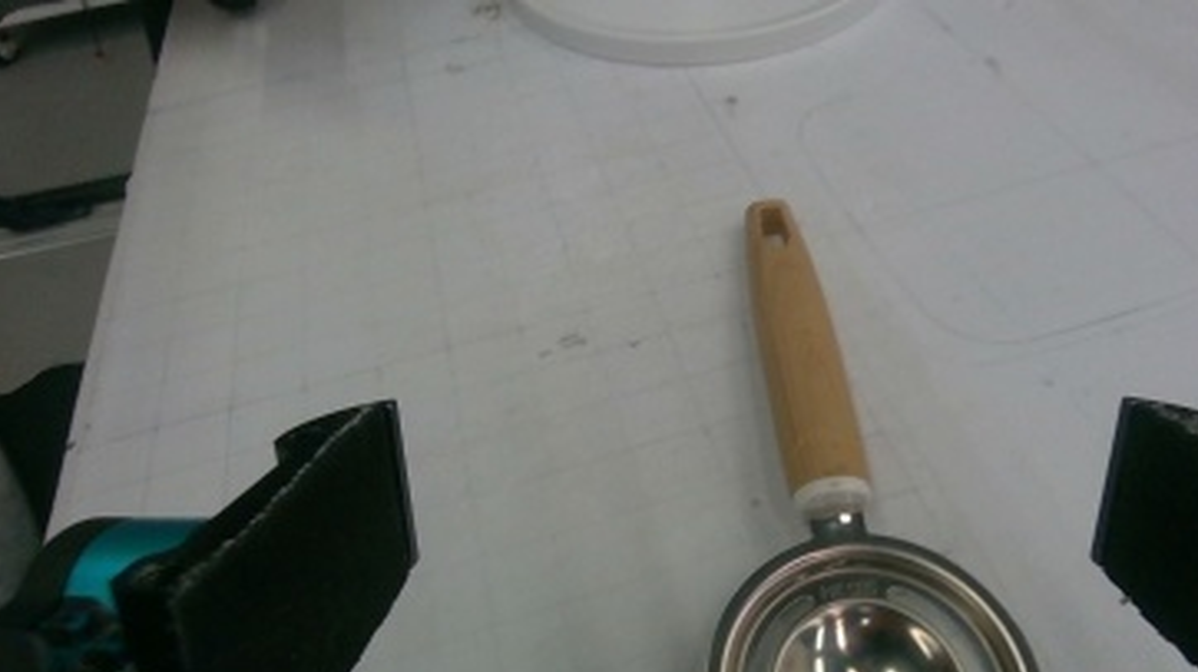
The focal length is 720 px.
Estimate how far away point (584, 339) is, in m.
0.237
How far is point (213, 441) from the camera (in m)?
0.225
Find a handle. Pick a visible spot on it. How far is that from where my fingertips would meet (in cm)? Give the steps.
Where the fingertips would meet: pixel (731, 438), depth ≈ 11.2 cm
Handle: pixel (805, 372), depth ≈ 20.1 cm
Forward = object depth − fingertip depth = 20.1 − 11.2 = 8.9 cm
Right of the fingertips ≈ 2.8 cm
Down from the fingertips ≈ -1.3 cm
Straight-line distance = √(forward² + right² + down²) = √(8.9² + 2.8² + (-1.3)²) = 9.4 cm
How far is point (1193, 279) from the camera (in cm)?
23.5
